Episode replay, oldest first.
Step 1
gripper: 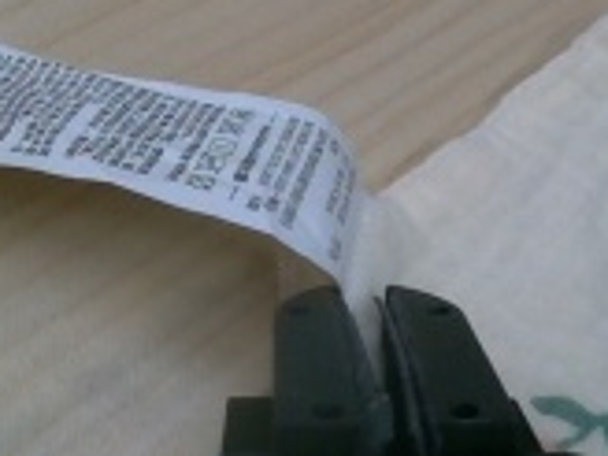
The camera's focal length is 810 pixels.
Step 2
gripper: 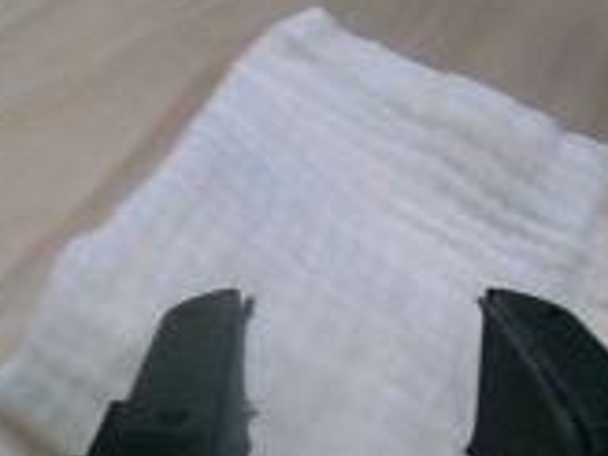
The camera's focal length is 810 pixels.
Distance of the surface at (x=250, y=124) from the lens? 22.8 centimetres
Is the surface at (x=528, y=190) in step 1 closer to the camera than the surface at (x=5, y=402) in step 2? Yes
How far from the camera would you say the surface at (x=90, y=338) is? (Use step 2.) 17.7 centimetres
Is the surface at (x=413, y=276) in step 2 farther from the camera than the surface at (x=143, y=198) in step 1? Yes
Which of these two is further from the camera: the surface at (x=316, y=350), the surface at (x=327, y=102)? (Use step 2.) The surface at (x=327, y=102)
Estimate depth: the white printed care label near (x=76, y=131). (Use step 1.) 10.8 centimetres
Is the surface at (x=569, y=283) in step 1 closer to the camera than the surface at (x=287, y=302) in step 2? Yes
